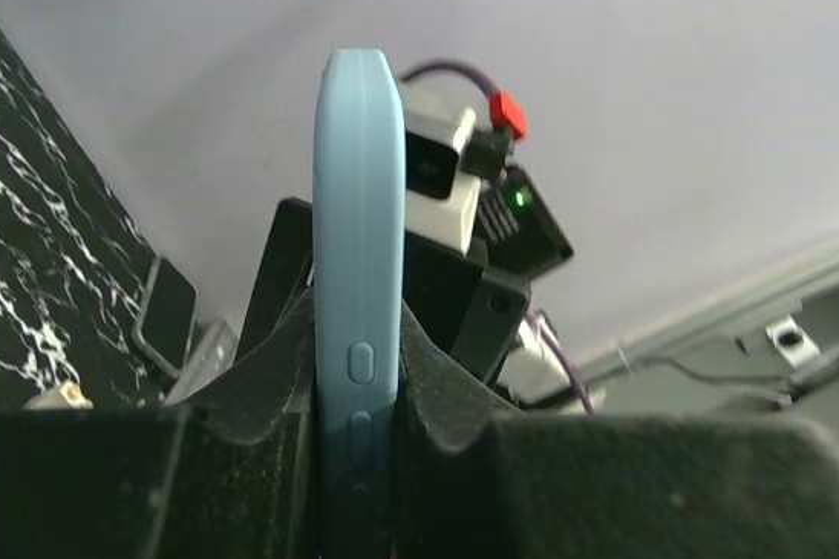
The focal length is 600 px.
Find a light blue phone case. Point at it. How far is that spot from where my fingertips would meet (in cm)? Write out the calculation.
Where the fingertips would meet: pixel (354, 303), depth ≈ 14.9 cm
Light blue phone case: pixel (359, 156), depth ≈ 8.1 cm
Ahead = object depth - fingertip depth = 8.1 - 14.9 = -6.8 cm
Right of the fingertips ≈ 0.1 cm
Down from the fingertips ≈ -2.8 cm
Straight-line distance = √(ahead² + right² + down²) = √((-6.8)² + 0.1² + (-2.8)²) = 7.4 cm
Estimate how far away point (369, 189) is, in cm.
8.1
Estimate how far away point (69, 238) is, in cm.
59.7
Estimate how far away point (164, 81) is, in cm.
69.6
